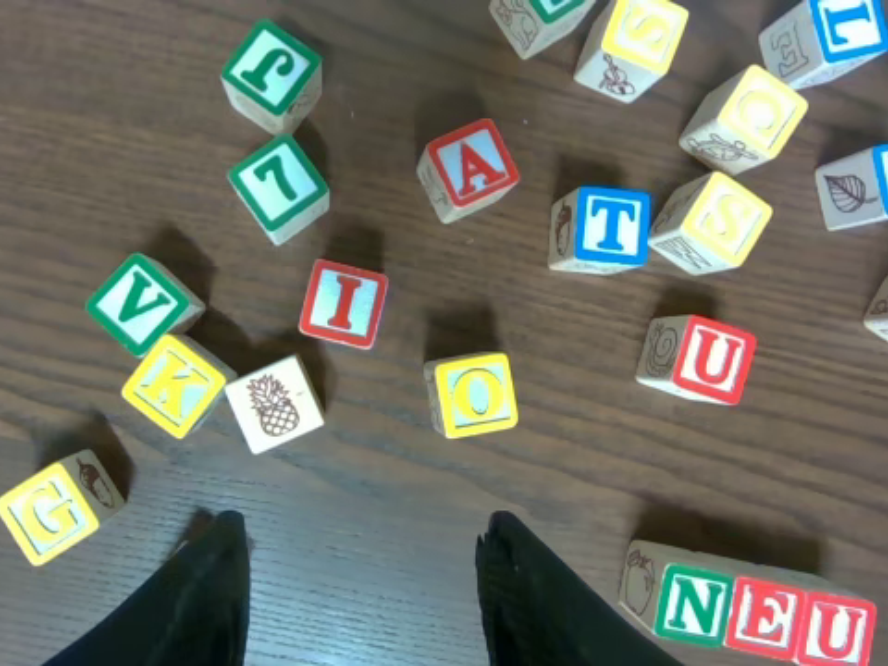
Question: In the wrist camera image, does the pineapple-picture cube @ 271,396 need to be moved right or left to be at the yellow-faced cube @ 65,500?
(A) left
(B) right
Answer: (A)

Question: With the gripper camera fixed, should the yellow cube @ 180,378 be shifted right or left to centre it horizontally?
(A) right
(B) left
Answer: (A)

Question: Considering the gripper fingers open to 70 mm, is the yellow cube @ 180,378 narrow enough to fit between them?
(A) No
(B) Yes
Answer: (B)

